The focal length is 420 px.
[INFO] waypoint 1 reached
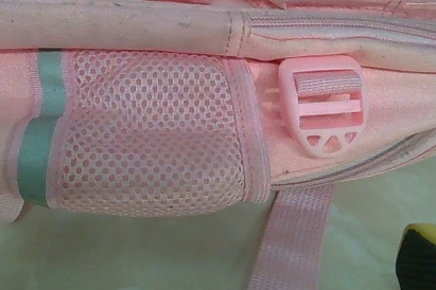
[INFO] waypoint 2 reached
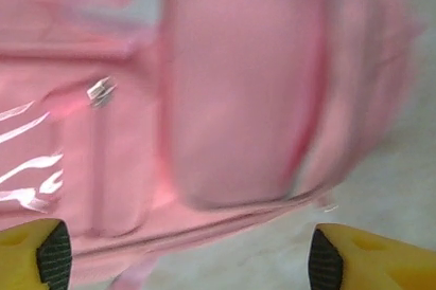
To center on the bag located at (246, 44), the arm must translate right.
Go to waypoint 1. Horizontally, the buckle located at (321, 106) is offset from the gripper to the right.
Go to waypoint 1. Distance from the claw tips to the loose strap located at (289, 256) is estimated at 10.4 cm.
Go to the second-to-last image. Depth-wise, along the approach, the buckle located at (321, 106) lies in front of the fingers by 7.1 cm.
